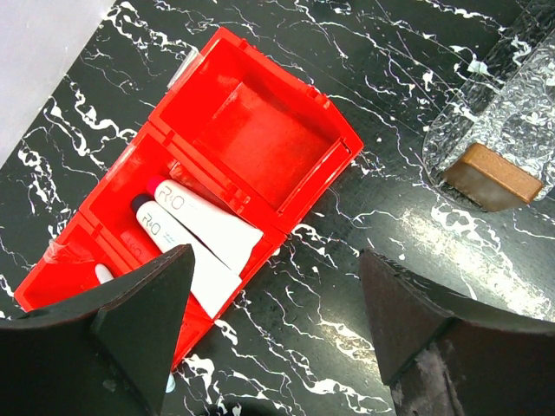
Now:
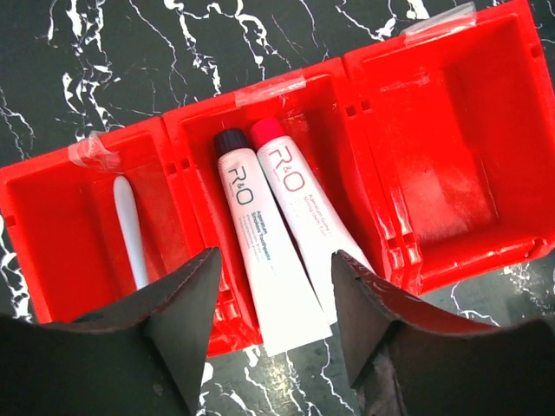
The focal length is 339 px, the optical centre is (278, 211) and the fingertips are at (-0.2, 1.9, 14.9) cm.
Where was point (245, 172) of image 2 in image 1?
[150, 215]
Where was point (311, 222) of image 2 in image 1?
[197, 218]
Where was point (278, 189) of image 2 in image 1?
[173, 212]
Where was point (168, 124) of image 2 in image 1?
[84, 212]
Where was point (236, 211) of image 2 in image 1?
[155, 240]
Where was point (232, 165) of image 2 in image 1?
[142, 216]
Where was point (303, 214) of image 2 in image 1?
[190, 217]
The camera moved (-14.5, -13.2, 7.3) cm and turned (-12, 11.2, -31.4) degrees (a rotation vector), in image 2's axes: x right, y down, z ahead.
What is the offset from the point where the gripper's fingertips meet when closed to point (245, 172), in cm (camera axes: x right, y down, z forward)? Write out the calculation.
In image 1: (150, 215)
Lens distortion: small
With the camera's turn undone = (150, 215) rotated by (12, -11.2, 31.4) degrees = (103, 46)
Disparity in x = 103 - 245 = -142 px
Pixels from centre = 103 - 278 = -175 px
Depth = (focal length × move right - pixels from centre × move ahead) / disparity = (339 × (-14.5) - (-175) × 7.3) / (-142) = (-4915.5 - (-1277.5)) / (-142) = -3638 / (-142) = 25.6 cm
Right of the camera = (x - centre x) × depth / focal length = (245 - 278) × 25.6 / 339 = -2.5 cm
Down from the camera = (y - centre y) × depth / focal length = (172 - 211) × 25.6 / 339 = -2.9 cm
From the fingertips = (right, down, depth) - fingertips = (-2.5, -2.9, 25.6) - (-0.2, 1.9, 14.9) = (-2.3, -4.8, 10.7) cm
Between the fingers? no
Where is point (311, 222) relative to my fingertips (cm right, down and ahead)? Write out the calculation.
In image 1: (197, 218)
Lens distortion: small
With the camera's turn undone = (197, 218) rotated by (12, -11.2, 31.4) degrees = (151, 80)
Disparity in x = 151 - 311 = -160 px
Pixels from centre = 151 - 278 = -127 px
Depth = (focal length × move right - pixels from centre × move ahead) / disparity = (339 × (-14.5) - (-127) × 7.3) / (-160) = (-4915.5 - (-927.1)) / (-160) = -3988.4 / (-160) = 24.9 cm
Right of the camera = (x - centre x) × depth / focal length = (311 - 278) × 24.9 / 339 = 2.4 cm
Down from the camera = (y - centre y) × depth / focal length = (222 - 211) × 24.9 / 339 = 0.8 cm
From the fingertips = (right, down, depth) - fingertips = (2.4, 0.8, 24.9) - (-0.2, 1.9, 14.9) = (2.6, -1.1, 10.0) cm
Between the fingers? no
